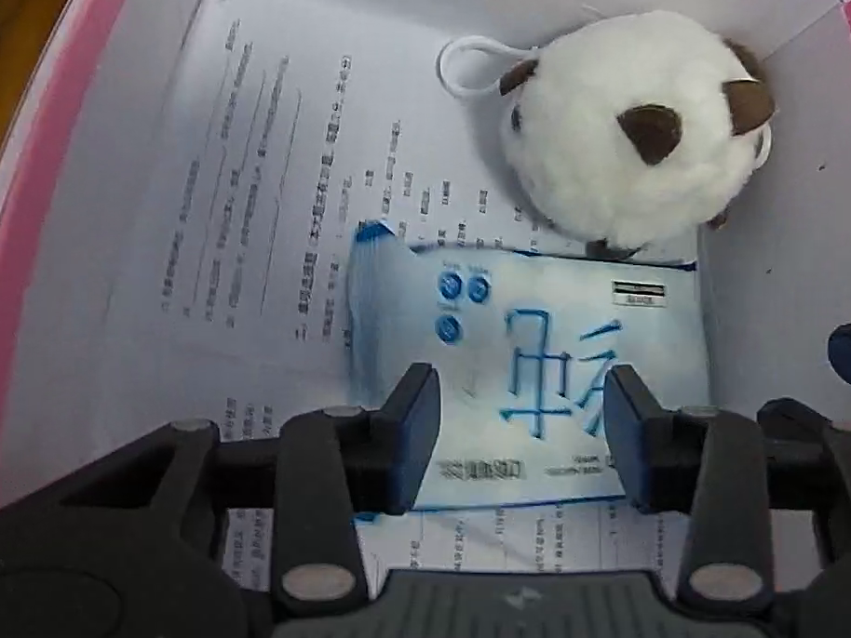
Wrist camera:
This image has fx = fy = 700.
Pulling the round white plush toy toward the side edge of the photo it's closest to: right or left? right
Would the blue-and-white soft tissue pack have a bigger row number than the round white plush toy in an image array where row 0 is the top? yes
